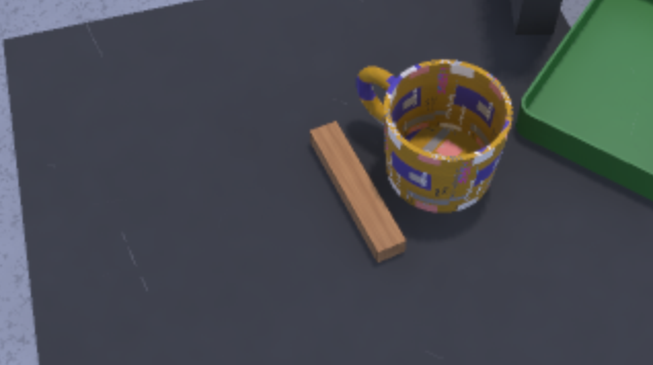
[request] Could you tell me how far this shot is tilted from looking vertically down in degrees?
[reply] 34
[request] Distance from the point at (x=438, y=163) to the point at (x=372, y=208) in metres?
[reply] 0.06
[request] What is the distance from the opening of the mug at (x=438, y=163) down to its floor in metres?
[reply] 0.06
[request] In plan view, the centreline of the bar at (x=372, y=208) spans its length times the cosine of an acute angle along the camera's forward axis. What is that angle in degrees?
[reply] 23
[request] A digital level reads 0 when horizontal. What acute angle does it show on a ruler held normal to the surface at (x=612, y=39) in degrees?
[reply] 90
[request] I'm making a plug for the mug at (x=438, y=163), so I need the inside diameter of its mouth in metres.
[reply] 0.07
